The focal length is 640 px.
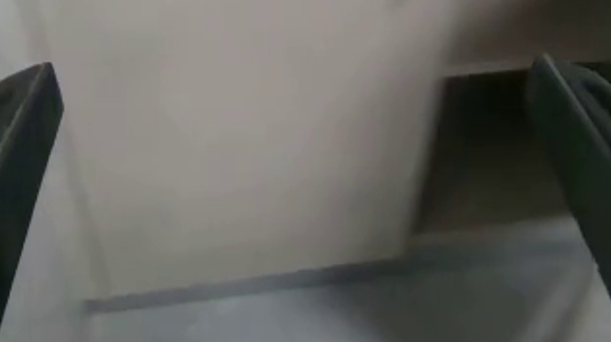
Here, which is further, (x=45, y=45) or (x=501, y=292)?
(x=501, y=292)

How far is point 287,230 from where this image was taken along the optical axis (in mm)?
797

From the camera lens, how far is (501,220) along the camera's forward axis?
90.4 cm

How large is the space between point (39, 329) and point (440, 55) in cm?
48.0

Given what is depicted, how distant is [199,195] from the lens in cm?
71.6

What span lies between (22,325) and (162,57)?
267mm

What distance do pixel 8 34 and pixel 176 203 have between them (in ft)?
0.895

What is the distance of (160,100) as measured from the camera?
2.004 ft

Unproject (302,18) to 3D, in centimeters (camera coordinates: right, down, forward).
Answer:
(-0.4, -14.3, 58.3)

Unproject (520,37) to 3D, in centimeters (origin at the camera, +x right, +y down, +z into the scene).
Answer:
(24.1, -15.2, 72.4)

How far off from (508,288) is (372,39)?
20.75 inches

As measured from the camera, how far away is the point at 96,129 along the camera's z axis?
2.025ft

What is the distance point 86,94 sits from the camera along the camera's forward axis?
0.585 metres

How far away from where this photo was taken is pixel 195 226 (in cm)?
75.2

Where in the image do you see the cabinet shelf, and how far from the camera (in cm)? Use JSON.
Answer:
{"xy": [563, 14], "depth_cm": 76.5}

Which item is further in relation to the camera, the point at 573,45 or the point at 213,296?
the point at 213,296

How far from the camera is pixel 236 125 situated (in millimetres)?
656
